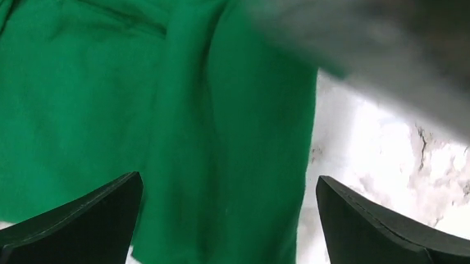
Quick one: is the cloth seen at x=124, y=61 leftward of the tool tip? True or false?
True
Guess how far the cloth seen at x=124, y=61 is from the lens. Report lengths in centimeters.
17
